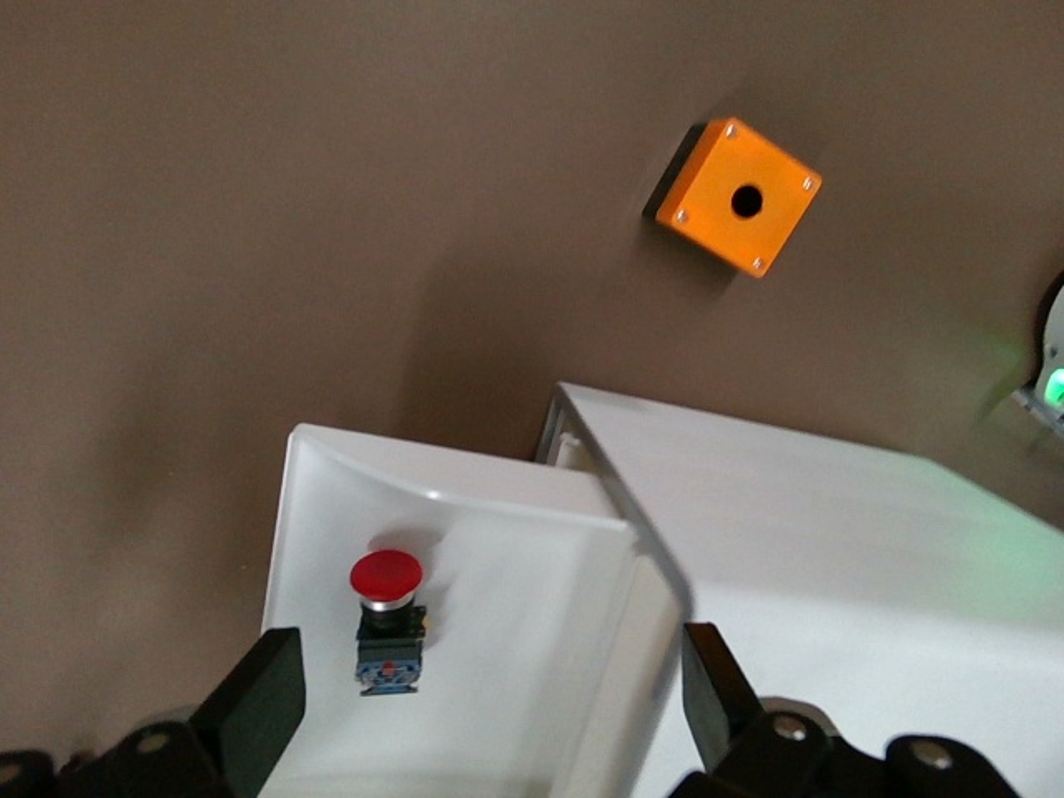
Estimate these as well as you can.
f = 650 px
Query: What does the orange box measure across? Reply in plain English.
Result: To grasp the orange box, the gripper must open about 0.086 m.
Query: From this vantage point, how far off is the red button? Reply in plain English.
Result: In camera coordinates, the red button has a depth of 0.341 m.
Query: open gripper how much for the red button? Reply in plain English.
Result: The red button measures 0.036 m across.
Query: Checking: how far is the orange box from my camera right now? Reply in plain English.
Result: The orange box sits 0.424 m from the camera.
